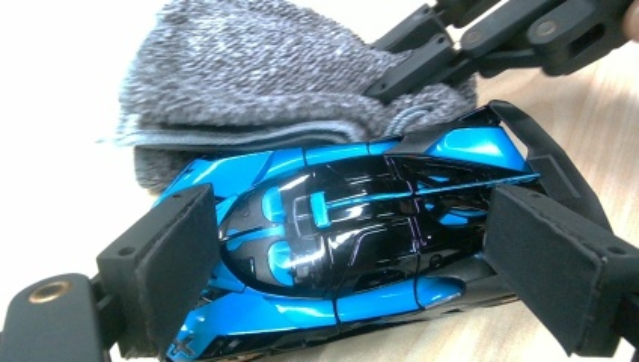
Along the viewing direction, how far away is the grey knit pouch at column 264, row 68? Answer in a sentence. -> The camera sees the grey knit pouch at column 264, row 68 at a depth of 0.124 m.
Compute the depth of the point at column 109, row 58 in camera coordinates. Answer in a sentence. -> Seen from the camera, the point at column 109, row 58 lies at a depth of 0.180 m.
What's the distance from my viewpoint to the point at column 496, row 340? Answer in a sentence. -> The point at column 496, row 340 is at a depth of 0.110 m.
